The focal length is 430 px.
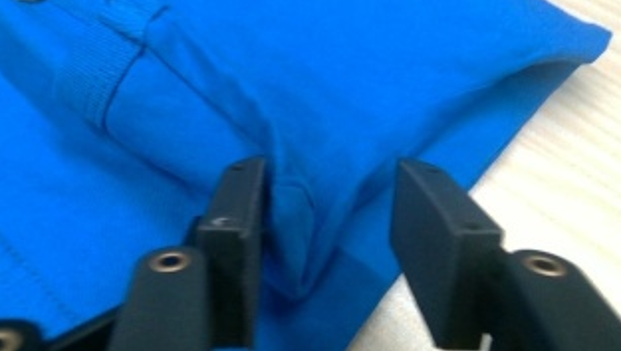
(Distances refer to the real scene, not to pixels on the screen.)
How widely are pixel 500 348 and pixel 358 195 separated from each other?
0.168ft

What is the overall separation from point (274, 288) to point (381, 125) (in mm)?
57

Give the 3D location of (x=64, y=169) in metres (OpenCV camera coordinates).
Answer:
(-0.066, -0.002, 0.112)

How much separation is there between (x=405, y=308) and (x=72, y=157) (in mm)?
96

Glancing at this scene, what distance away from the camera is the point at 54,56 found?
0.445 feet

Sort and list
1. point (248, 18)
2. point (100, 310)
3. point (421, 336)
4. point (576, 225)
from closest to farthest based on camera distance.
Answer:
point (100, 310) < point (421, 336) < point (576, 225) < point (248, 18)

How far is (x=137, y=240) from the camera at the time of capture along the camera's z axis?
100mm

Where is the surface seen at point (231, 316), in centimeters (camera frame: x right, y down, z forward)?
(-1.3, 2.3, 7.2)

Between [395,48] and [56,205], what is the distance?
0.397 feet

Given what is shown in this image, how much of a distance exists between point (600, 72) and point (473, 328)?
14.9 cm

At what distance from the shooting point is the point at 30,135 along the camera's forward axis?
119 millimetres

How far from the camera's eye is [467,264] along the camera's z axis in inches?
2.75

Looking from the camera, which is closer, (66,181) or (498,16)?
(66,181)

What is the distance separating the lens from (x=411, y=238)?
87 mm

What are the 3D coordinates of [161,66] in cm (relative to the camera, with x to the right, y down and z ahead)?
(-4.8, -3.5, 13.6)

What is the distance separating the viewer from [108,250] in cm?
9.8

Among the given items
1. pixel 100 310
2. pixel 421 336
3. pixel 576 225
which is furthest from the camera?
pixel 576 225

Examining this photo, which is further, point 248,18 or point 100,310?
point 248,18

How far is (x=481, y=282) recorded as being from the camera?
0.232ft

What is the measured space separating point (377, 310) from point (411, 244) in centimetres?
2.4

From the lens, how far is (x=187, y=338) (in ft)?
0.165

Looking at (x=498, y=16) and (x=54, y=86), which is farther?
(x=498, y=16)

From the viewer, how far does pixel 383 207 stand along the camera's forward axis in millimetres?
114
